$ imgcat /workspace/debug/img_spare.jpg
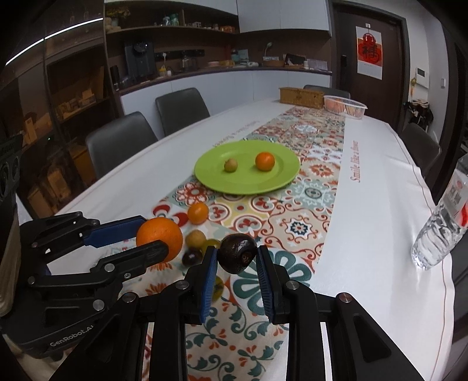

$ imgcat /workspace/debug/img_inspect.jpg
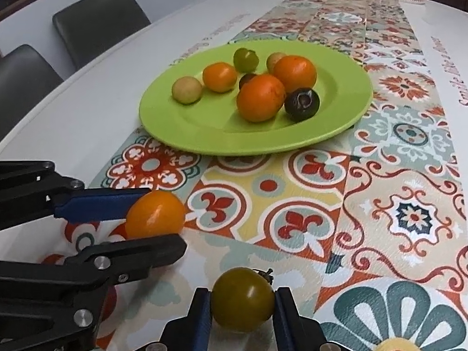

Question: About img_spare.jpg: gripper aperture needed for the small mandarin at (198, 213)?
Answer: About 0.032 m.

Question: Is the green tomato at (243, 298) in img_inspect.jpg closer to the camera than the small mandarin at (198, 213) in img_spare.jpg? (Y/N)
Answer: Y.

